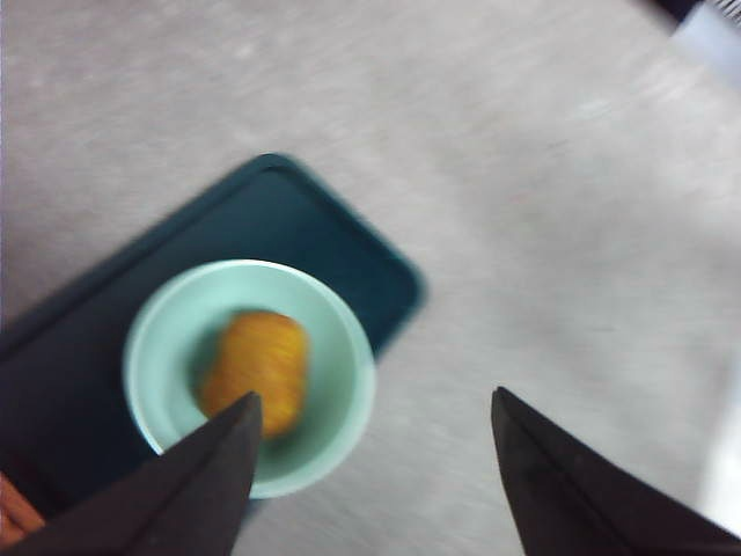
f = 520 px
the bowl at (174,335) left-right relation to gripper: Left
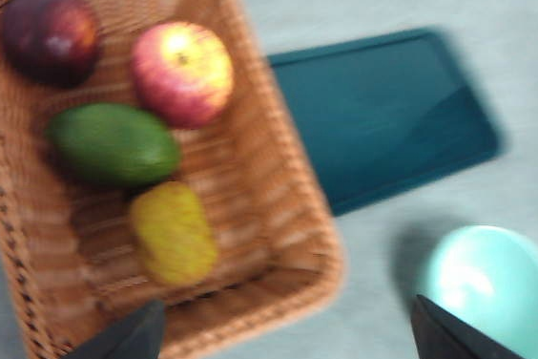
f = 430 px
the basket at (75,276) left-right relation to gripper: Left
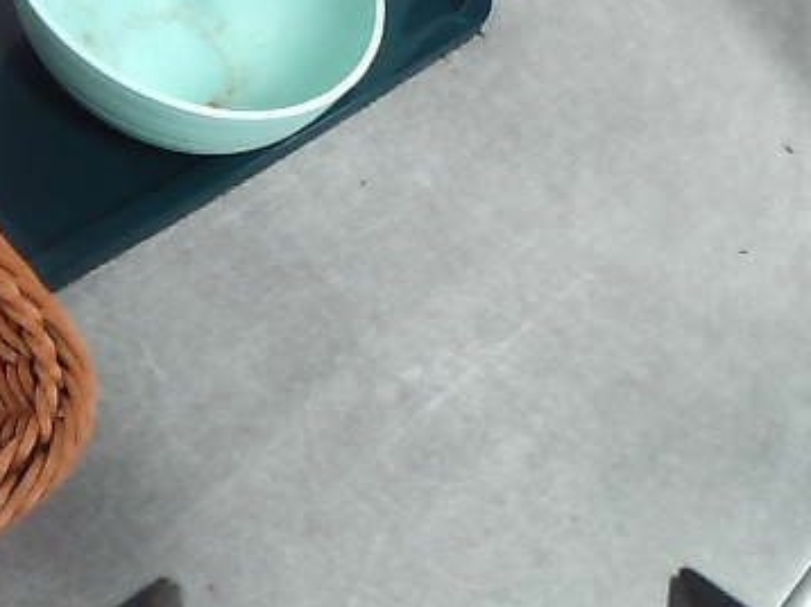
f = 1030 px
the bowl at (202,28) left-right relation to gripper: Left
